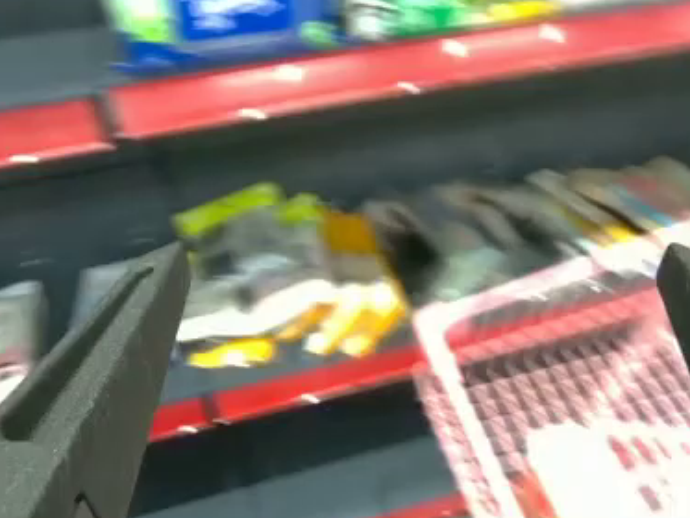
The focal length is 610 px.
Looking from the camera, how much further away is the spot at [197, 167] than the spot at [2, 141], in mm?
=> 421
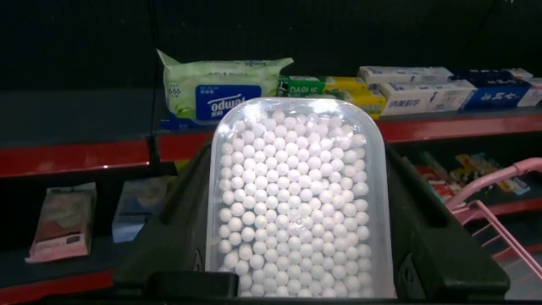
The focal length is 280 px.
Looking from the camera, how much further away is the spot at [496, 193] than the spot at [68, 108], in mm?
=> 529
